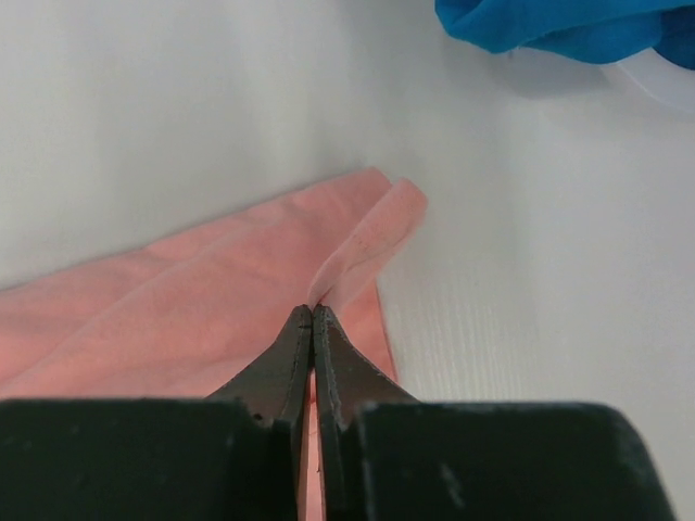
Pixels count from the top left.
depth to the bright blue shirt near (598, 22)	115 mm
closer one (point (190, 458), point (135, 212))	point (190, 458)
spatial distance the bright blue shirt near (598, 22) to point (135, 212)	183 mm
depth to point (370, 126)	226 mm
